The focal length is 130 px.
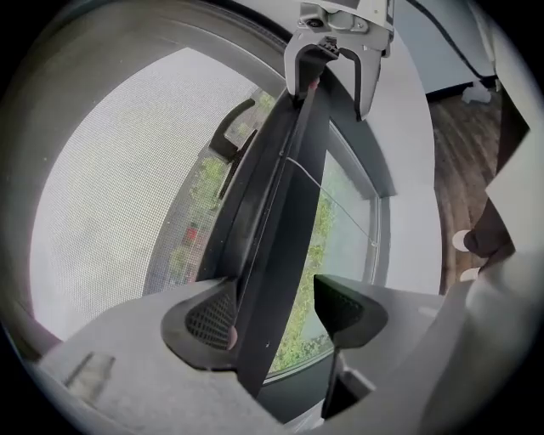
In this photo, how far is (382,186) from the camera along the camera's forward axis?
0.640m

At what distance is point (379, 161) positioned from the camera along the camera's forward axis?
506 mm

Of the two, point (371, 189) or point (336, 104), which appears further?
point (371, 189)

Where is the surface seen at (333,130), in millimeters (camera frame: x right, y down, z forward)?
(244, -345, 441)

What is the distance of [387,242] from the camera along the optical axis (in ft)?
2.082

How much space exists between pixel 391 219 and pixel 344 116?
68.1 cm

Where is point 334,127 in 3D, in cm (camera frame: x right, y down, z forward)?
(24.4, -35.4, 42.9)

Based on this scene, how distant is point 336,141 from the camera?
48.0 cm

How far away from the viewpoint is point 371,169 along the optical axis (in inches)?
22.19

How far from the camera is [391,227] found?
638 millimetres

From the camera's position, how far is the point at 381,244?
26.04 inches

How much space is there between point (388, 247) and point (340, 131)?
718 mm

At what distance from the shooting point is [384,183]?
618 millimetres

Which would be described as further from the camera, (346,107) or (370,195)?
(370,195)

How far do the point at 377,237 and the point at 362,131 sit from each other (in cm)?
63.9

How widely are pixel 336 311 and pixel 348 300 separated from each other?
1.7 cm

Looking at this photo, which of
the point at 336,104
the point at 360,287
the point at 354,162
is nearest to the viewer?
the point at 360,287
